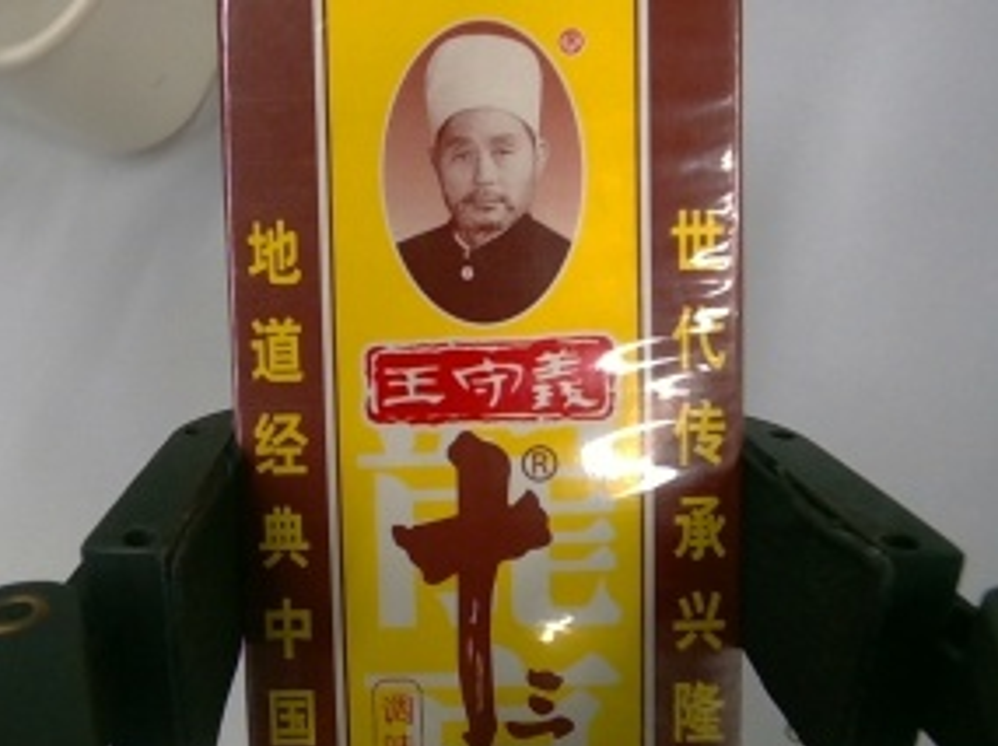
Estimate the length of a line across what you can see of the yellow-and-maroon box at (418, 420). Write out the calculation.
Actual span ~ 5.2 cm
Edges: (239, 420), (740, 420)
Span in pixels = 740 - 239 = 501 px
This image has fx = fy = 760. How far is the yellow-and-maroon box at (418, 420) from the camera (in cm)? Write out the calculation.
Distance from the camera = focal length * actual span / span in pixels = 760 * 5.2 / 501 = 7.9 cm
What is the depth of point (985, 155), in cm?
13.8
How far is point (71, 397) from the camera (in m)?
0.19
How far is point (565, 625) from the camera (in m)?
0.08
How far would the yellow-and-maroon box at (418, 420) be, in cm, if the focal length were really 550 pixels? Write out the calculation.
Distance from the camera = focal length * actual span / span in pixels = 550 * 5.2 / 501 = 5.7 cm
